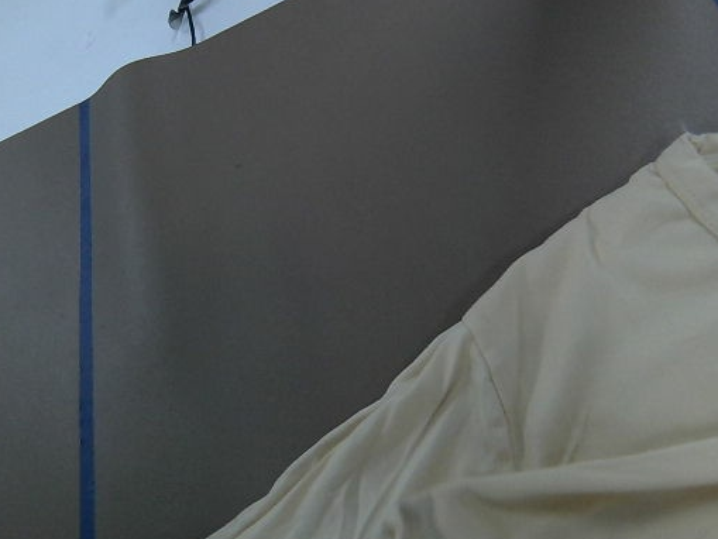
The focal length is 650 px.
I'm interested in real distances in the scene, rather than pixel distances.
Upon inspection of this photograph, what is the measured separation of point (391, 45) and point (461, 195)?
11.5 centimetres

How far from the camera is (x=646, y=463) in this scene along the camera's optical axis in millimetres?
267

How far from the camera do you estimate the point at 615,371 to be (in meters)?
0.285

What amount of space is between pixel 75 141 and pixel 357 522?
0.339 m

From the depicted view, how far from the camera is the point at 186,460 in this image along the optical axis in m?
0.346

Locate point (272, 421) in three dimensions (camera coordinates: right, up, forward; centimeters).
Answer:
(-4.4, -7.8, 33.6)

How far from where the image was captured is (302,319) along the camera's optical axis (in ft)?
1.149

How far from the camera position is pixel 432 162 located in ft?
1.161

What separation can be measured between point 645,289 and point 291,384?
0.174 m

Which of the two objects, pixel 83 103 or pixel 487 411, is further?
pixel 83 103

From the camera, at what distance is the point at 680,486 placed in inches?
10.26

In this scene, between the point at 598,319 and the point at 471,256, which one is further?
the point at 471,256

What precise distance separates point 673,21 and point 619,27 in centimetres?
2.5

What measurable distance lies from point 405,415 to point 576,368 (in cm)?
7.9

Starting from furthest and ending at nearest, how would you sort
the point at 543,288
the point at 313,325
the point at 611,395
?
1. the point at 313,325
2. the point at 543,288
3. the point at 611,395

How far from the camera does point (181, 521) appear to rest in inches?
13.19

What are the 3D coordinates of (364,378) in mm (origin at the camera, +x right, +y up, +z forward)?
(3, -54, 327)

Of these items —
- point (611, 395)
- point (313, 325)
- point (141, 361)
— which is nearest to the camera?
point (611, 395)

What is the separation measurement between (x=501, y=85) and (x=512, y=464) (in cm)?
19.6

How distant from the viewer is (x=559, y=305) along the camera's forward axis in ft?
0.995

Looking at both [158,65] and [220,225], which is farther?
[158,65]

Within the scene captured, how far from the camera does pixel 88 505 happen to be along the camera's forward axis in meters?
0.359

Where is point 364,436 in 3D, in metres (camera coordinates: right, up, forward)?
(0.002, -0.079, 0.314)
